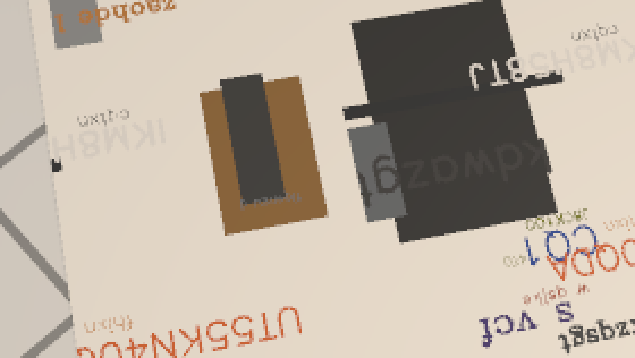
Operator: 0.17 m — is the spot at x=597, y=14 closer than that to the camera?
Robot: no
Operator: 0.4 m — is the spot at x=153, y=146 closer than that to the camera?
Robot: yes
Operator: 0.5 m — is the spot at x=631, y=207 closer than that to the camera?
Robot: yes
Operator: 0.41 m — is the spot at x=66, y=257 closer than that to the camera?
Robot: yes
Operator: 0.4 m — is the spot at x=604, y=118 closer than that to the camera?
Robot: yes
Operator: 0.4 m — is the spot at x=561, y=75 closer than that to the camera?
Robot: yes
